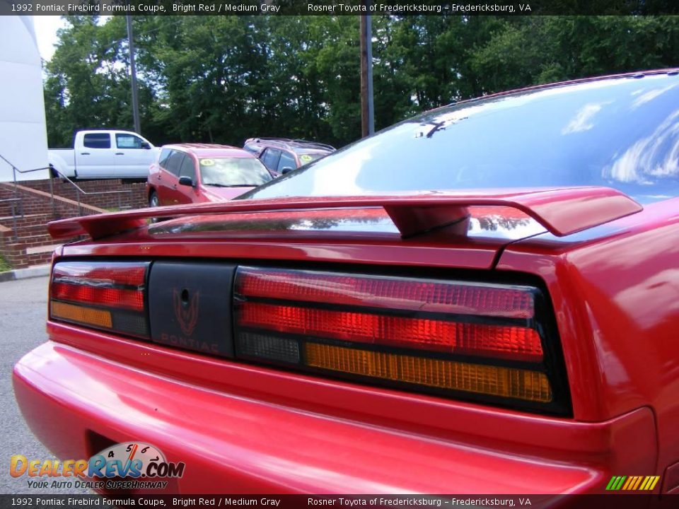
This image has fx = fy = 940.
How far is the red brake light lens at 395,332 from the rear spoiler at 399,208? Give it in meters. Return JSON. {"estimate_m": 0.22}
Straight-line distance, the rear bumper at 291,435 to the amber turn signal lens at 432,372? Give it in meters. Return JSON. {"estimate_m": 0.29}
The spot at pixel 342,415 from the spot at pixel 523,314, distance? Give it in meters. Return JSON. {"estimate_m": 0.39}
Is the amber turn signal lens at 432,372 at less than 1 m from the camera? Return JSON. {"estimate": false}
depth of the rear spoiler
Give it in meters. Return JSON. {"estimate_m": 1.64}
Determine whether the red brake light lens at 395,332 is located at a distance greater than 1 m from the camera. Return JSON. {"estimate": true}
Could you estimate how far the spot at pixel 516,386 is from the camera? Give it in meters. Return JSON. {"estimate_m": 1.54}
